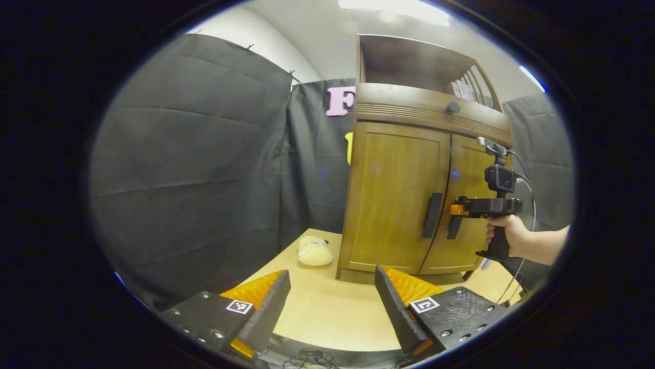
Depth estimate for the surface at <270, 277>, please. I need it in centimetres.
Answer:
10.2 cm
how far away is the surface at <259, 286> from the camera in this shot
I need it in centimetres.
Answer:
8.5 cm
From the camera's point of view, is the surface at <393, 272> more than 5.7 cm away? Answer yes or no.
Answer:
yes
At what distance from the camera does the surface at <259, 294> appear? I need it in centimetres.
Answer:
7.6 cm
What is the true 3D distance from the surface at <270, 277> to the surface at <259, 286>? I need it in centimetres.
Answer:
1.7 cm
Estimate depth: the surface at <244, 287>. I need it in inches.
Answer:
3.1 in
